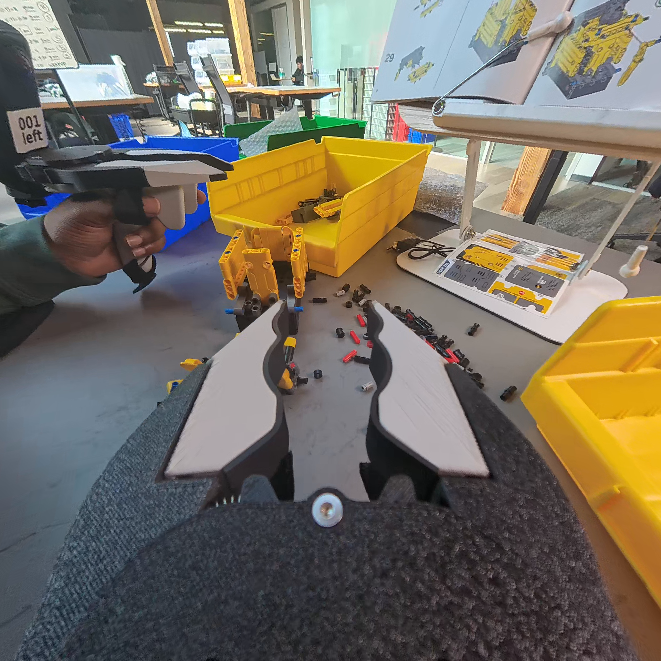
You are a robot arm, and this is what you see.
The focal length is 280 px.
Estimate depth: the spot at (144, 438).
Measured from the camera, the spot at (144, 438) is 6.8 cm away.

Taking 63 cm as the threshold, is the spot at (38, 232) beyond it from the camera? (Y/N)
N

Say how far the spot at (38, 232) is from the spot at (77, 9).
The vector from the spot at (38, 232) to the spot at (77, 9) has a length of 783.5 cm.

Estimate how far from the lens the spot at (77, 9) is.
The distance from the camera to the spot at (77, 9) is 458.8 cm.

Does the camera see the spot at (193, 388) at a greater distance than the spot at (410, 125)? (Y/N)
N

What distance separates the spot at (11, 212) from the camera?
The camera sees the spot at (11, 212) at a depth of 244.2 cm.

